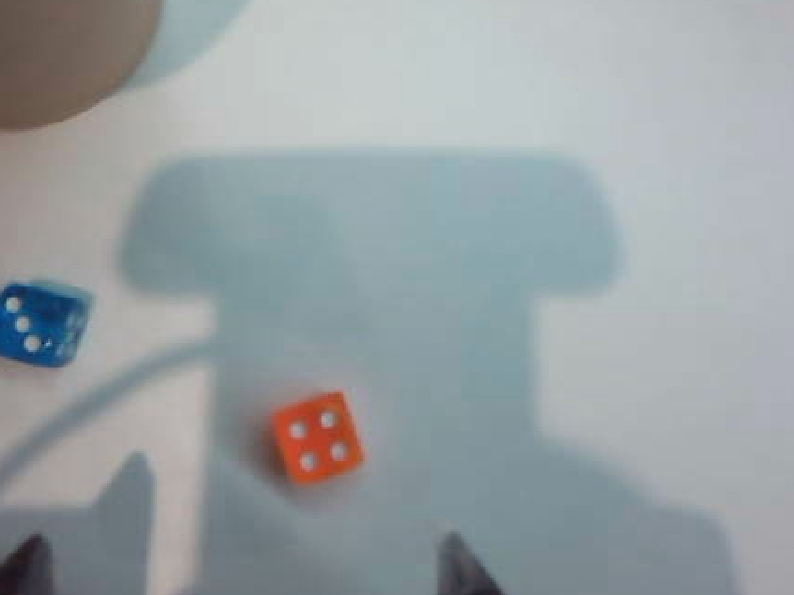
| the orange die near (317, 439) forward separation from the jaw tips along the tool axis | 3 centimeters |
